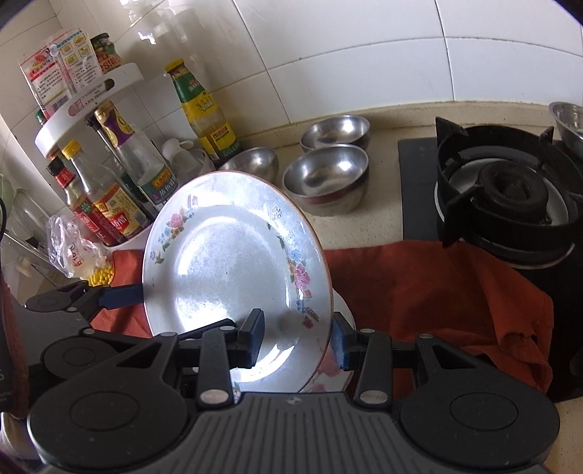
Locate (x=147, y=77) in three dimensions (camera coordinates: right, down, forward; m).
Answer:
(-0.336, -0.398, 0.452)

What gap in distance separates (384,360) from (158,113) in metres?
0.692

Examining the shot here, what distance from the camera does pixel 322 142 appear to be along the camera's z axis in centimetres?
42.7

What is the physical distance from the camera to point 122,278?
40.0cm

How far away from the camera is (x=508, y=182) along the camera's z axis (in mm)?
238

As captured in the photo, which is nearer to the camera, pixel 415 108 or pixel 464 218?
pixel 464 218

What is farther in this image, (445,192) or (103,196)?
(103,196)

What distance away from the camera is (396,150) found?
0.395 m

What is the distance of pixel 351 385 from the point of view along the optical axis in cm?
19.1

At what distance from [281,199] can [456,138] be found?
0.936ft

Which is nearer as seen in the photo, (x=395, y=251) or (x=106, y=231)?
(x=395, y=251)

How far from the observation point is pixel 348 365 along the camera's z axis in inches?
3.73

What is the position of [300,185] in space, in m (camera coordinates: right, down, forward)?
(0.008, -0.088, 0.352)

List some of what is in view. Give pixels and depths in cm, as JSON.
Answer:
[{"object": "black gas stove", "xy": [509, 197], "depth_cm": 22.5}, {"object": "white two-tier rack", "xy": [87, 94], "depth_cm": 26.7}]

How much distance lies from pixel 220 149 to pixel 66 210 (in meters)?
0.335

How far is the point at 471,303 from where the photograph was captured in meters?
0.186

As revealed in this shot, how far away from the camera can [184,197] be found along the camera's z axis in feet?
0.571

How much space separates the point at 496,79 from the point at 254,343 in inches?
21.33
